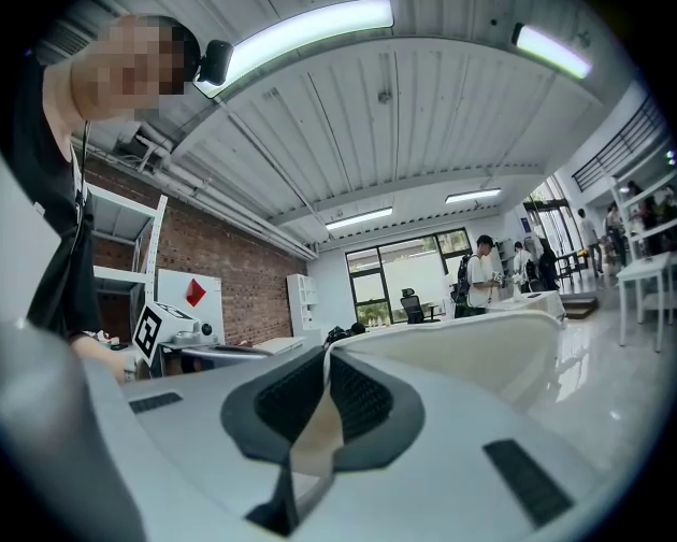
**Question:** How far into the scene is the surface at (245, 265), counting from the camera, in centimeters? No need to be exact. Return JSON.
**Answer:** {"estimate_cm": 207}

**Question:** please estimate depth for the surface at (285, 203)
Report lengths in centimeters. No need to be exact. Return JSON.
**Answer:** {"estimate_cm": 227}

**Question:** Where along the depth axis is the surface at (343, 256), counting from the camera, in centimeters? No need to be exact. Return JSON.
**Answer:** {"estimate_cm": 394}

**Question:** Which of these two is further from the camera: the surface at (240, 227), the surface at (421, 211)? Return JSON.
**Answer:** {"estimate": "surface at (421, 211)"}

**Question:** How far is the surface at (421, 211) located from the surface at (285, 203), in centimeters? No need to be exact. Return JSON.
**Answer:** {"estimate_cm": 269}

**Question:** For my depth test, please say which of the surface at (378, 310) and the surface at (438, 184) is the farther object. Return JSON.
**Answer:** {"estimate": "surface at (378, 310)"}

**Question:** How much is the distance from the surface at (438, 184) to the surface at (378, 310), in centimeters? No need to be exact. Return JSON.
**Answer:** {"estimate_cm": 275}

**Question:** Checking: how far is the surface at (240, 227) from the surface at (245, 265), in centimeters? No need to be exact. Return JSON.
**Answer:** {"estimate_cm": 54}

